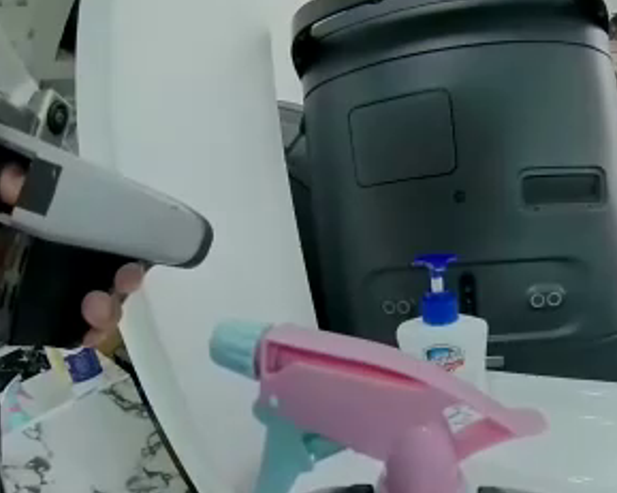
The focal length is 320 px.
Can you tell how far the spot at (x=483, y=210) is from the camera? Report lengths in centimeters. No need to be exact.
Roughly 40 centimeters.

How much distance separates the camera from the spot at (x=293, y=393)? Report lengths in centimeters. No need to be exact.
10 centimeters or so.

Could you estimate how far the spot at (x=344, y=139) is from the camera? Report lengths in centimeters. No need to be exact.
I'd estimate 51 centimeters.

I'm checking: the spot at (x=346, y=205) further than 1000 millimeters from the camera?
nope

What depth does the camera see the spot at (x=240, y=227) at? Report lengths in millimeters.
About 453 millimeters from the camera.

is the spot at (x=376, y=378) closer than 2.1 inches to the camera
nope

